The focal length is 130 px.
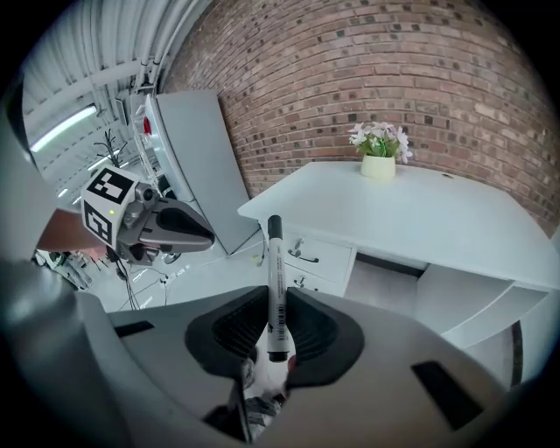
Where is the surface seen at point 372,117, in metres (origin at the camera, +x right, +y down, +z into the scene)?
(0.458, -0.518, 0.468)

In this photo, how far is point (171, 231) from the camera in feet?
0.524

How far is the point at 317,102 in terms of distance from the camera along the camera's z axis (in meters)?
0.572

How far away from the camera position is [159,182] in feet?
4.855

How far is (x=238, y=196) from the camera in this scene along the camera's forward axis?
49.91 inches

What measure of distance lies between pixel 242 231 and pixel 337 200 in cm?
120.6

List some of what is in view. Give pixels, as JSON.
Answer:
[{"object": "brick wall", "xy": [419, 79]}]

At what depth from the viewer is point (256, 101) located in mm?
747

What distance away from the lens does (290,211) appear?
345 millimetres

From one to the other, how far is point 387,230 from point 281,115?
0.910m

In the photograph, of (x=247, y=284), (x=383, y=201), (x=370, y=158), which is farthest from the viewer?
(x=247, y=284)

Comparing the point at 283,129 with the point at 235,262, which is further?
the point at 235,262

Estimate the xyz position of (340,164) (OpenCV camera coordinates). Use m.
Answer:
(0.319, -0.300, 0.618)

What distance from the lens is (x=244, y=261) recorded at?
48.53 inches

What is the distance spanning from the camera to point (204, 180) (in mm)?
959

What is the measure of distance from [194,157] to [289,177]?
790mm

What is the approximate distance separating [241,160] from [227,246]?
0.866 m

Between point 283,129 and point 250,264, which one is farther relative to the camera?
point 250,264
